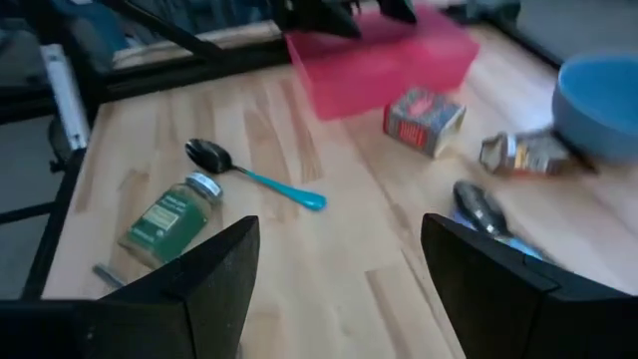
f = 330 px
If the end effector travels 0.1 meters straight along where it's pointed, does it stop short of the tin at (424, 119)?
Answer:
Yep.
What's the lateral misalignment of the jar relative to the jaws?
Answer:
Around 0.165 meters left.
Along the approach direction, how far must the gripper still advance to reach the jar?
Answer:
It's 0.194 meters.
From the tips of the fingers, how far is it to the teal-handled spoon?
Answer:
The fingertips are 0.311 meters from the teal-handled spoon.
